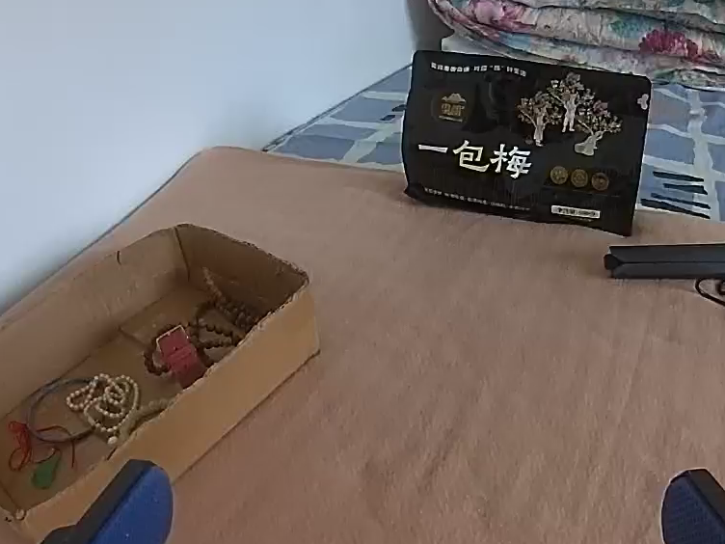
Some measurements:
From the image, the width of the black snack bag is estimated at 151 mm.
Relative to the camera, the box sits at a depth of 428 mm.
